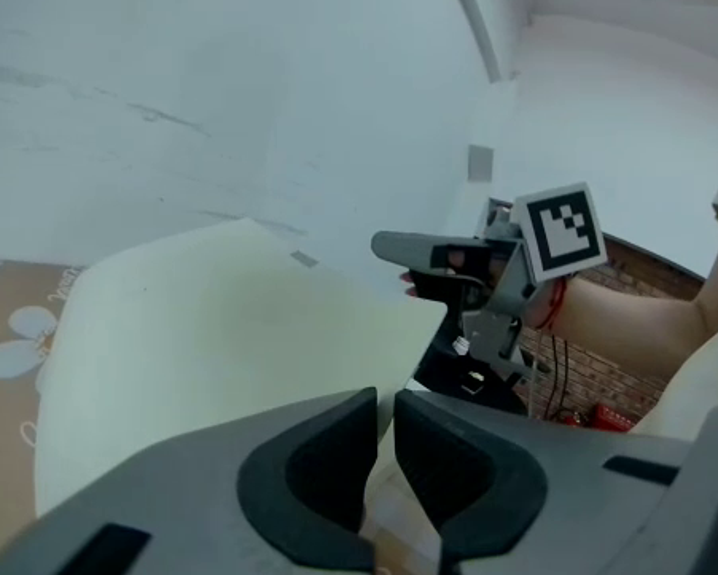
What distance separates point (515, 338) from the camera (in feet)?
0.607

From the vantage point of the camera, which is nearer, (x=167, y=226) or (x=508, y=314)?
(x=508, y=314)

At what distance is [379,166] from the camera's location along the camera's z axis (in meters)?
0.730

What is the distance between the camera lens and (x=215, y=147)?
0.394 meters

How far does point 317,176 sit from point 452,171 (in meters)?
0.842

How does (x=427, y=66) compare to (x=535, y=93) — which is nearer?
(x=427, y=66)

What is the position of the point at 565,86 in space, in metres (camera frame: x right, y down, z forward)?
(1.260, -1.247, 0.883)

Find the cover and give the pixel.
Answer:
[217,335]

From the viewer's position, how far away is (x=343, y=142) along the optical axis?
594 millimetres

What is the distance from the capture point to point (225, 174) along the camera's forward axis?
0.432 m

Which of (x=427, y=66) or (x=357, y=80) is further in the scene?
(x=427, y=66)

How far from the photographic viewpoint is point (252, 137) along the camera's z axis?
433 mm

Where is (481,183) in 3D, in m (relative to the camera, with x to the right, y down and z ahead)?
(0.718, -0.612, 1.235)

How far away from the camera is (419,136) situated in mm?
799

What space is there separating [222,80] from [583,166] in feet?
5.267

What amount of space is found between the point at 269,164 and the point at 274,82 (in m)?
0.182

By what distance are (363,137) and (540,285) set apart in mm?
669

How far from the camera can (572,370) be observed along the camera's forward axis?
108.0 centimetres
